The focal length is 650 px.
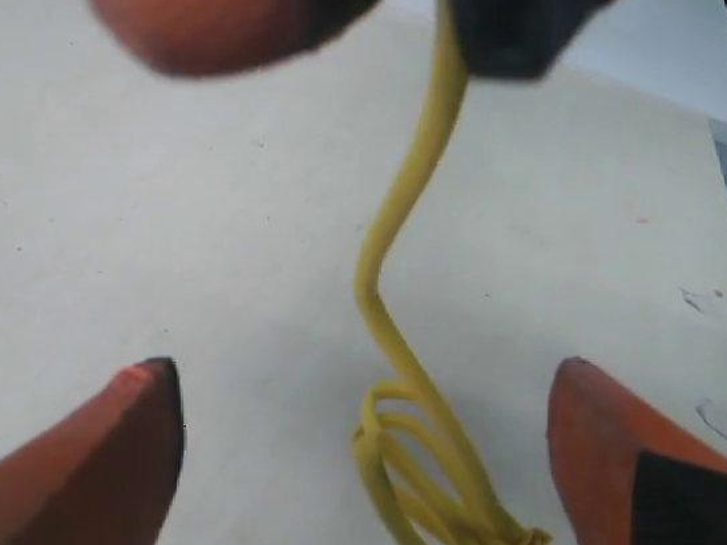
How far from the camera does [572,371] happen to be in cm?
11.3

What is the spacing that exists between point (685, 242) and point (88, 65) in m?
0.48

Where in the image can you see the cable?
(384,229)

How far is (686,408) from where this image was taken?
1.291ft

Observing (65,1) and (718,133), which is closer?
(65,1)

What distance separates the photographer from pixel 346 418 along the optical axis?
332mm

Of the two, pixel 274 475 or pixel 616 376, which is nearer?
pixel 274 475

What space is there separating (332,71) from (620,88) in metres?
0.32

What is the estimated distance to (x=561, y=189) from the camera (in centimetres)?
52.4

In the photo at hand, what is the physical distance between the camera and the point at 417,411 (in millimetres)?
341

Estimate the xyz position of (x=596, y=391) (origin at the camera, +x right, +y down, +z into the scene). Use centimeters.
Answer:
(3.6, 1.8, 10.4)

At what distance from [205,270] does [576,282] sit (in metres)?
0.25

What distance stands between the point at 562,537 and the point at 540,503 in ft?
0.06

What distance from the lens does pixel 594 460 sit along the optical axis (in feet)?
0.34

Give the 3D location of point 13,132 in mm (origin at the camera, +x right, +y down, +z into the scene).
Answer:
(-223, -90, 417)

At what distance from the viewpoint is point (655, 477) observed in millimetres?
85

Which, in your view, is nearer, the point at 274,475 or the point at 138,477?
the point at 138,477

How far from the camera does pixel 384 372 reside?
0.36 metres
